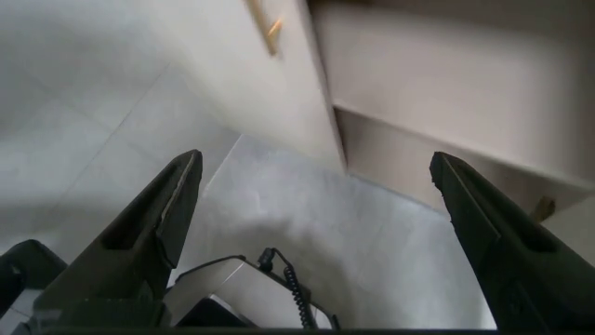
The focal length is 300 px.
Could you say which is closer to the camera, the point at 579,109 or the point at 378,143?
the point at 579,109

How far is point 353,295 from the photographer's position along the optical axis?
77.0 cm

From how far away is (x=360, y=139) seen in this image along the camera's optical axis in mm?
786

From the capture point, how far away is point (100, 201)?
2.382 ft

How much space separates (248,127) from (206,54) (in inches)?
12.03

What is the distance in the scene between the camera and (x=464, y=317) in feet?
2.25

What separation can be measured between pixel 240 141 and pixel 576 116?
0.85 metres

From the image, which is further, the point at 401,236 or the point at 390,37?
the point at 401,236

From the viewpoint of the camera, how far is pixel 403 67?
1.717 feet

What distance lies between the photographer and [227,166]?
1.02 metres

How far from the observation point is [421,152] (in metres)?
0.73

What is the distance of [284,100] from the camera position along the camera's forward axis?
58.7cm

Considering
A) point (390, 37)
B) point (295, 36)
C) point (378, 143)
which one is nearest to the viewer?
point (295, 36)

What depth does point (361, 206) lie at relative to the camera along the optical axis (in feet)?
2.79

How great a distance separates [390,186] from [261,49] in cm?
43.9

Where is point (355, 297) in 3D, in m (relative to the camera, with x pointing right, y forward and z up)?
(0.150, 0.767, -0.332)

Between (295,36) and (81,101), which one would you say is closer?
(295,36)

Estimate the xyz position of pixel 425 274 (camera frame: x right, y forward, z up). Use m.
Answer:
(0.316, 0.742, -0.264)

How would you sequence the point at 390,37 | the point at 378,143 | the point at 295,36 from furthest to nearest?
the point at 378,143 > the point at 390,37 > the point at 295,36

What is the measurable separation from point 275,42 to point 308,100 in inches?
5.40

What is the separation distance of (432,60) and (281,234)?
0.60 meters

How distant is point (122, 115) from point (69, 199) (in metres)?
0.22

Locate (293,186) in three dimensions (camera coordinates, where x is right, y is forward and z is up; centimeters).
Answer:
(-0.8, 93.1, -6.3)
